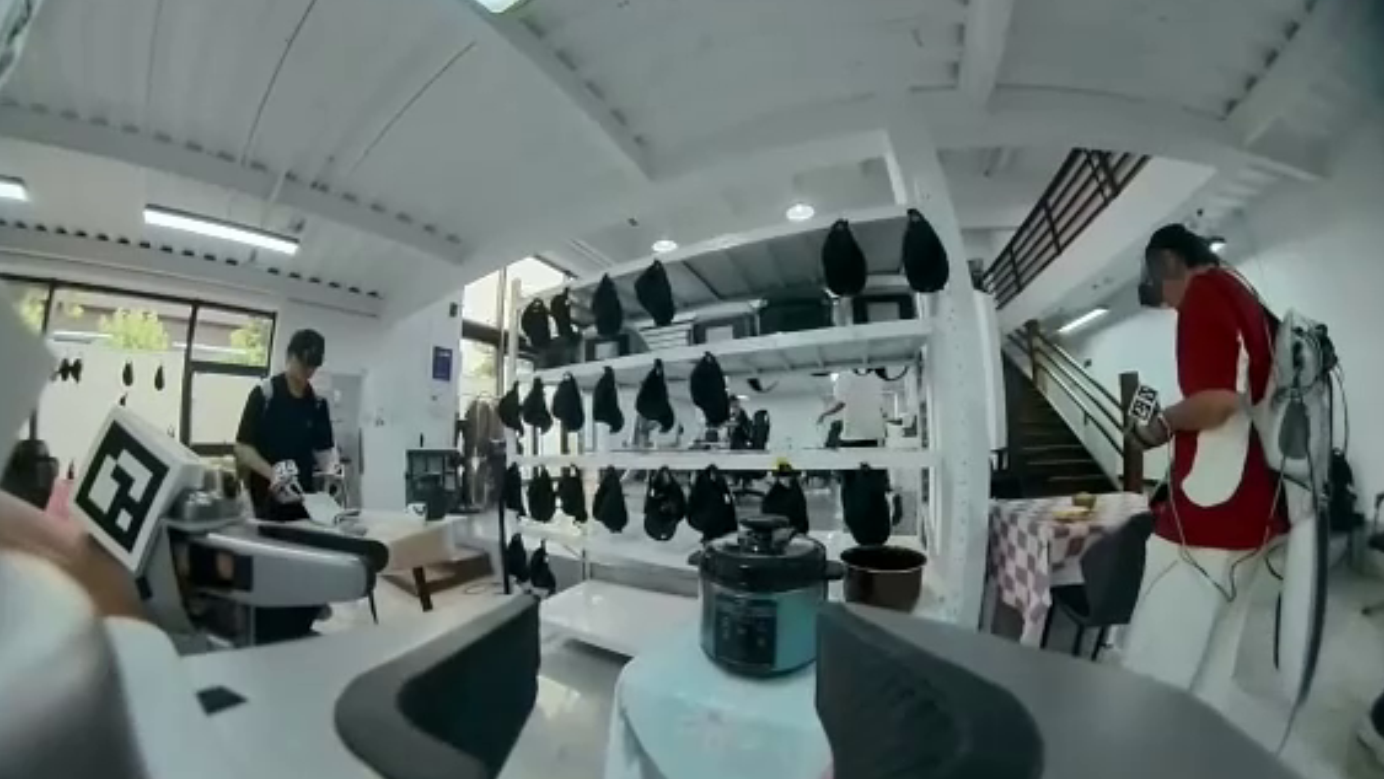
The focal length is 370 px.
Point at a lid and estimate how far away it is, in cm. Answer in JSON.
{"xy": [763, 556], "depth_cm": 62.5}
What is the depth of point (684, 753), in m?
0.531
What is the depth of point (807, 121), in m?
1.666
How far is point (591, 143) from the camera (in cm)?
192.0
